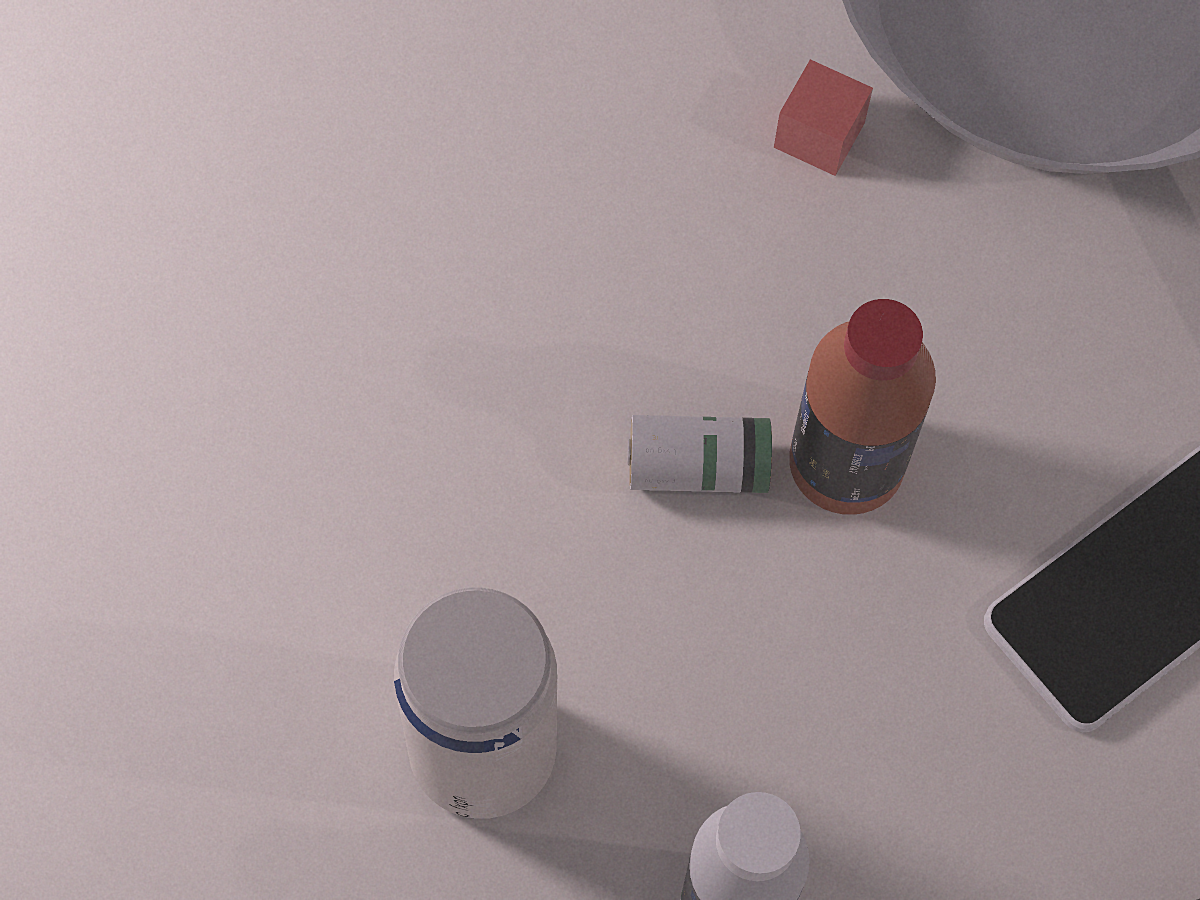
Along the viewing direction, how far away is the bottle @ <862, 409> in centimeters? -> 99.3
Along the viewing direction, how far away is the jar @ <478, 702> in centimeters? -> 91.7
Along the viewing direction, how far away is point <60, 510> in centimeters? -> 108.0
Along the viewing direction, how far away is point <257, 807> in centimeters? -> 103.0
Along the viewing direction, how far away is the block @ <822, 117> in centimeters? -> 112.6
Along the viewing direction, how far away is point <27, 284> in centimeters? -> 112.1
